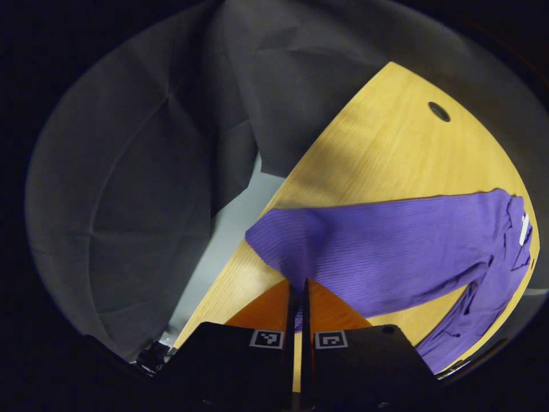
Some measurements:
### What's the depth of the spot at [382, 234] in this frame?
About 16.1 cm

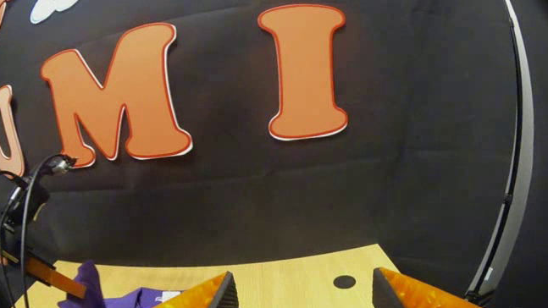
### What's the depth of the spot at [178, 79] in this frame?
About 47.9 cm

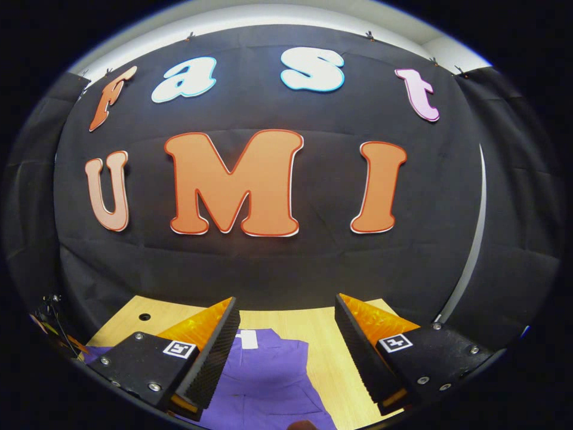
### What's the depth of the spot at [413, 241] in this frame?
About 57.6 cm

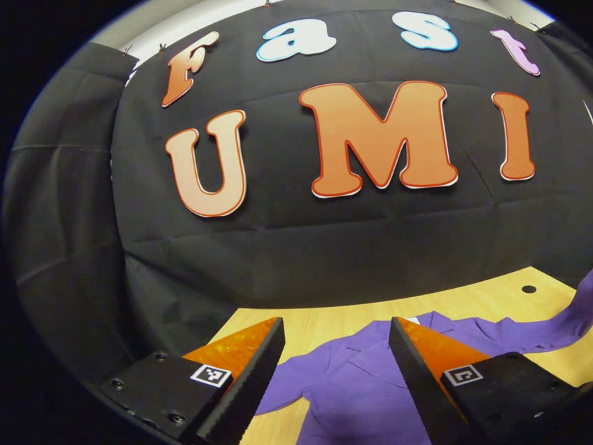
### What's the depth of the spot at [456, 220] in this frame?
About 26.7 cm

